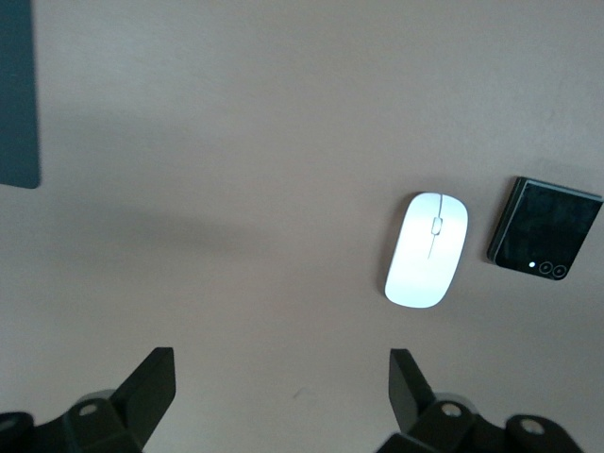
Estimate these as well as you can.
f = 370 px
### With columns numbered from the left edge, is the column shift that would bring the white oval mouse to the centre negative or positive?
Negative.

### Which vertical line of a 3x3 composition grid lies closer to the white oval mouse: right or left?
Right.

